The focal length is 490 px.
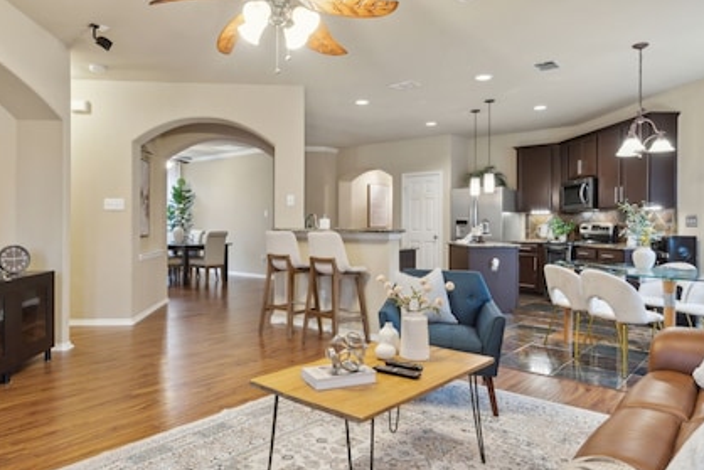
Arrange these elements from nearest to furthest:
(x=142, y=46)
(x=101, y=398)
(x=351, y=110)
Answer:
1. (x=101, y=398)
2. (x=142, y=46)
3. (x=351, y=110)

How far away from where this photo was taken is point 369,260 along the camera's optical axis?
496cm

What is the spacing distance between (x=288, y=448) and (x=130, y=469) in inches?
29.2

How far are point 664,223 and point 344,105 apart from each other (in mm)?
4183

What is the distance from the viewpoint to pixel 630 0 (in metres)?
3.49

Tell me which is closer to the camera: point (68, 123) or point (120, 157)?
point (68, 123)

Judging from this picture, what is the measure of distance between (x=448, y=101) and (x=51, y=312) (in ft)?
16.4

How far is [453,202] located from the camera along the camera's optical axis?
8.45 metres

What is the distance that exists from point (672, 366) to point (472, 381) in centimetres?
97

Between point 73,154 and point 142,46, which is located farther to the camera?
point 73,154

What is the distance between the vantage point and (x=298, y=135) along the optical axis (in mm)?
5410

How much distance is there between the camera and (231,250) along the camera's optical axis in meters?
10.3

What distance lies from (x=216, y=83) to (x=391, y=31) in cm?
220

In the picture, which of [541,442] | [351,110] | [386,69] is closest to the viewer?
[541,442]

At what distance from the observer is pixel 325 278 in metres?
5.23

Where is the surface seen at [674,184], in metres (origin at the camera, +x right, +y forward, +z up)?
(3.71, 5.85, 0.59)

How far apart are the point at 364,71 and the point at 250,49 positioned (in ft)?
4.11

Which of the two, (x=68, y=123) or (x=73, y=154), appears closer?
(x=68, y=123)

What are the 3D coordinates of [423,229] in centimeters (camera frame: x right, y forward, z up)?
(125, 881, 10)

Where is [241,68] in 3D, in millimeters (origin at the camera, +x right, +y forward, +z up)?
(-1093, 4769, 1646)

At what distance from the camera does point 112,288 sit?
5196 millimetres

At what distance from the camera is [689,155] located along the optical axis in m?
5.63

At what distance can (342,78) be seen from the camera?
17.1 feet
